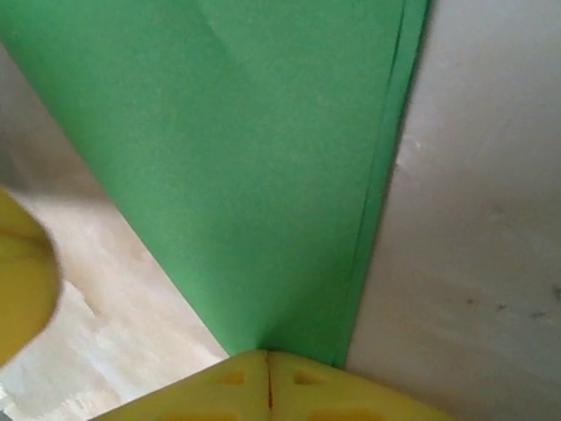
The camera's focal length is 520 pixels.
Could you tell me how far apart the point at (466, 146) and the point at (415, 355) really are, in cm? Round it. 3 cm
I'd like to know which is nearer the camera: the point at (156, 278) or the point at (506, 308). Pretty sure it's the point at (506, 308).
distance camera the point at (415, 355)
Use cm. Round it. It's 8 cm away.
